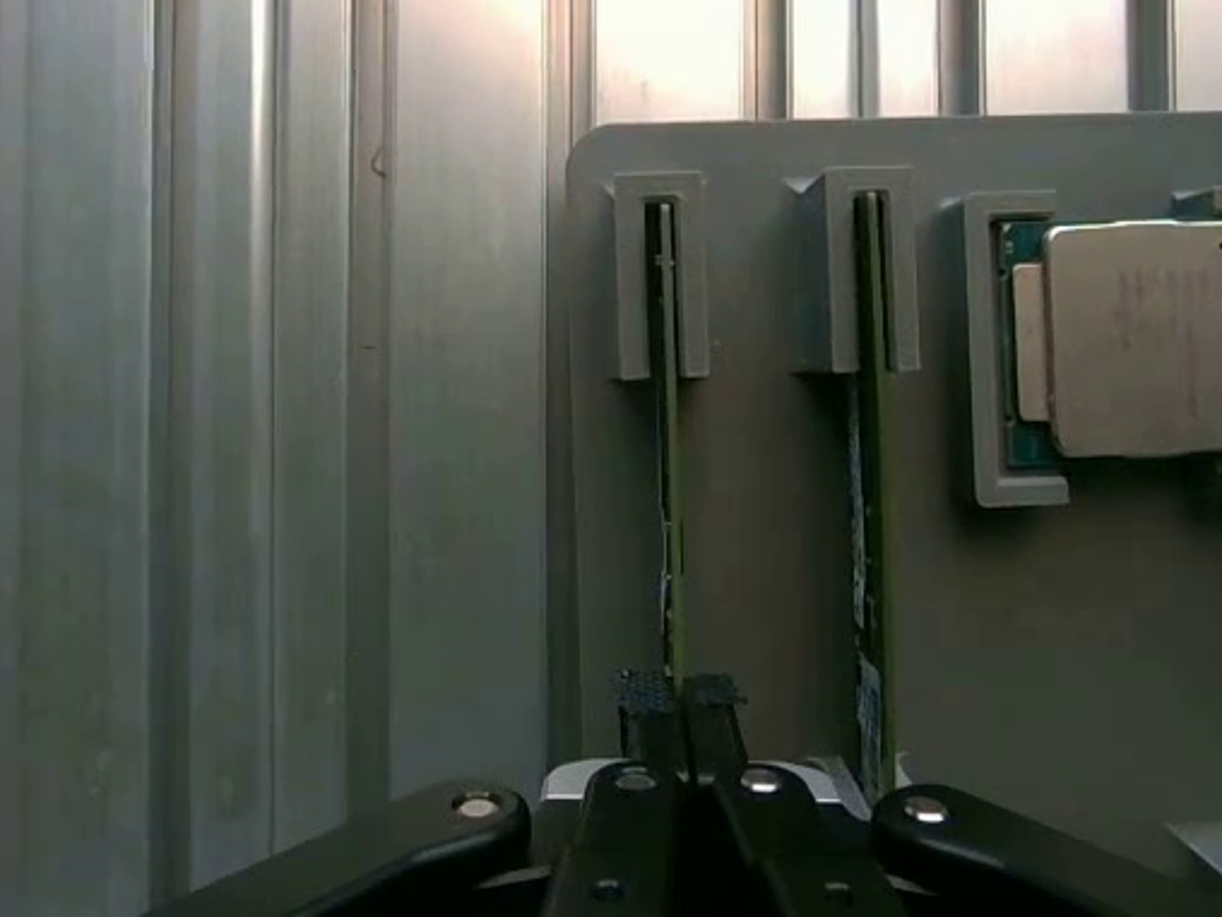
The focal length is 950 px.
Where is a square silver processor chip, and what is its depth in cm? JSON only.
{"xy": [1148, 309], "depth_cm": 17.1}
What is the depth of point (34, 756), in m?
0.185
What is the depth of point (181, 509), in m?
0.188
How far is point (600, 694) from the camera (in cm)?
18.4
